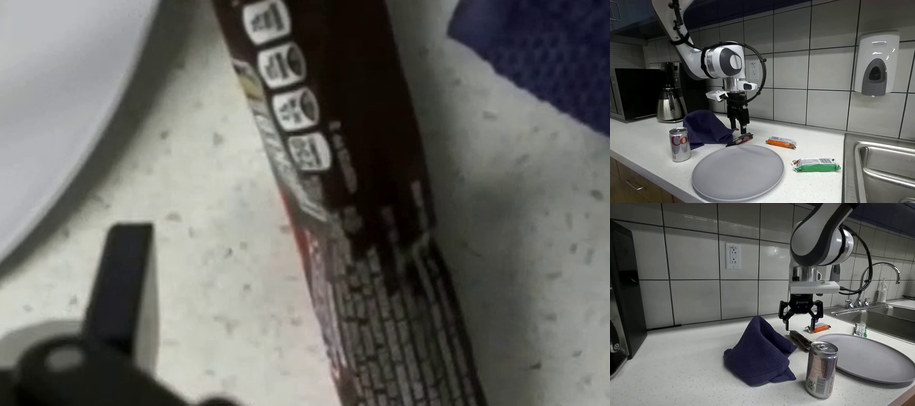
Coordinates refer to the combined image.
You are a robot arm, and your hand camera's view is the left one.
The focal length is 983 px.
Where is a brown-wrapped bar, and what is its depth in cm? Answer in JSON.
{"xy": [354, 184], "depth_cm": 18.0}
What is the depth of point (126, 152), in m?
0.21
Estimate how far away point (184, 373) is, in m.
0.23
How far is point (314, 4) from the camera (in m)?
0.17
